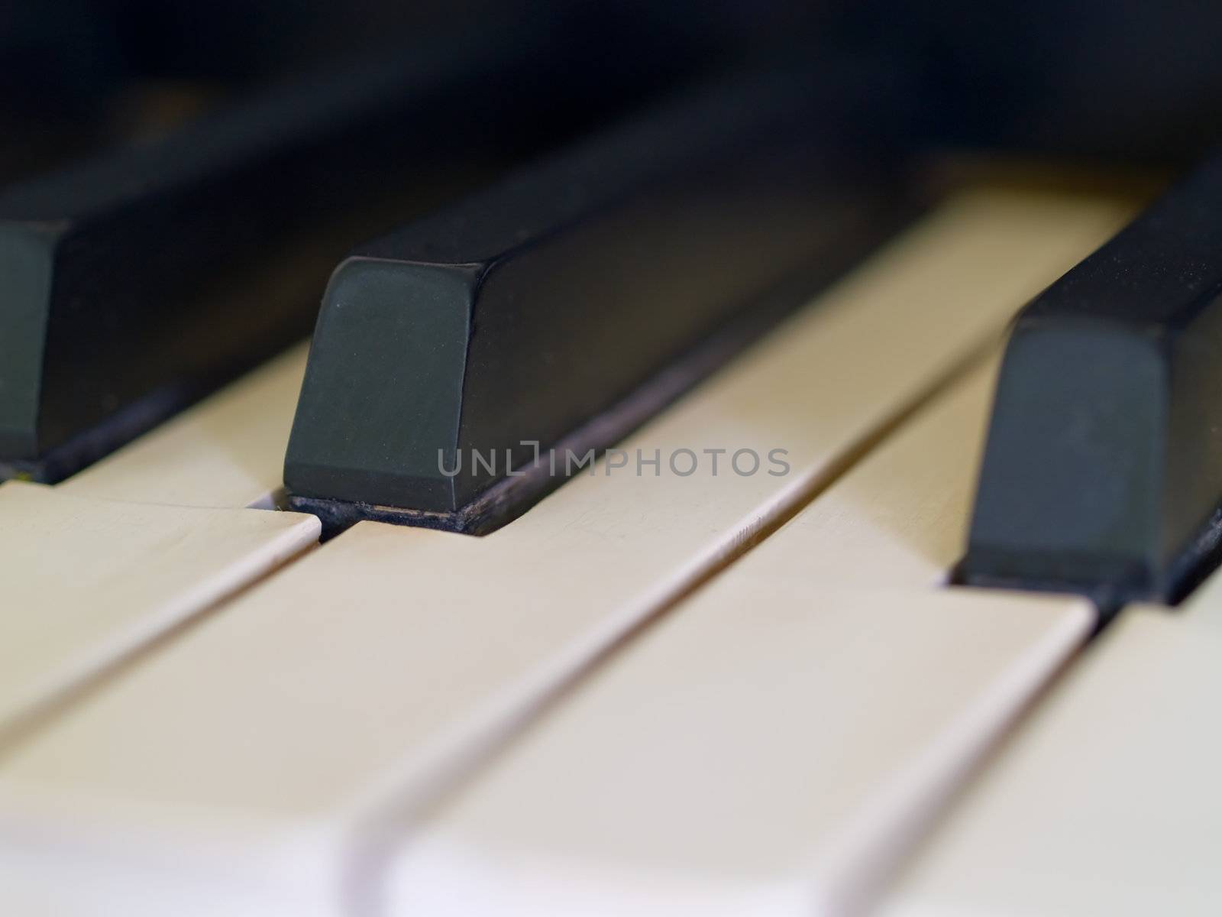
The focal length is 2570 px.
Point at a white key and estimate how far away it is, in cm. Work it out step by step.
Location: (892, 501)
Edges: (794, 592), (997, 364)
Span in pixels = √((997 - 794)² + (592 - 364)²) = 305 px
Actual span ≈ 1.9 cm
Depth = focal length · actual span / span in pixels = 2570 · 1.9 / 305 = 16.0 cm
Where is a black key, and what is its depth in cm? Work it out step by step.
Location: (578, 299)
Edges: (285, 481), (891, 114)
Span in pixels = √((891 - 285)² + (481 - 114)²) = 708 px
Actual span ≈ 4.8 cm
Depth = focal length · actual span / span in pixels = 2570 · 4.8 / 708 = 17.4 cm
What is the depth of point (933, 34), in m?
0.220
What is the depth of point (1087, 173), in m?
0.218
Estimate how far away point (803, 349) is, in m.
0.190
